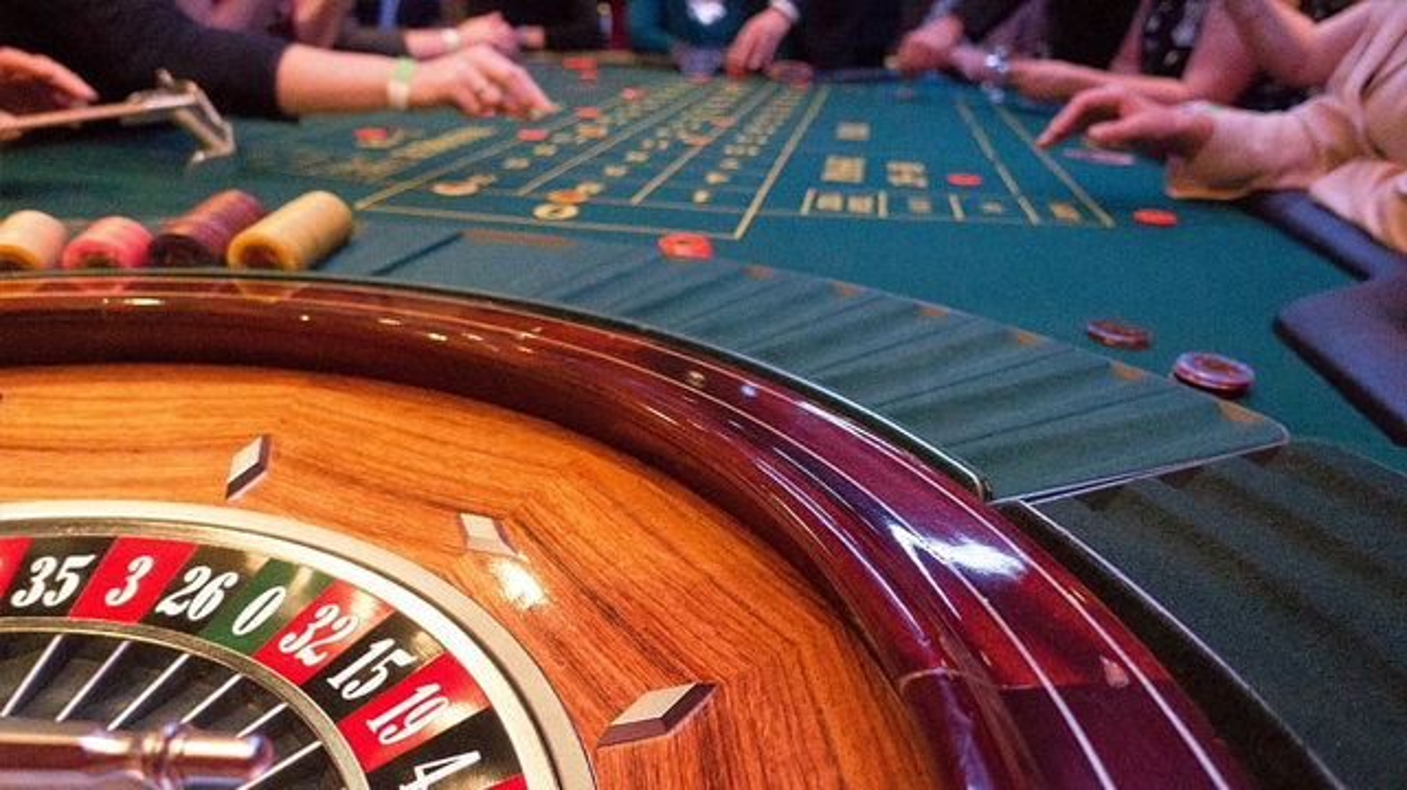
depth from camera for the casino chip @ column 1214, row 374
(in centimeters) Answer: 52.7cm
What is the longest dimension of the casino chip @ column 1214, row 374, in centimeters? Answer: 3.9cm
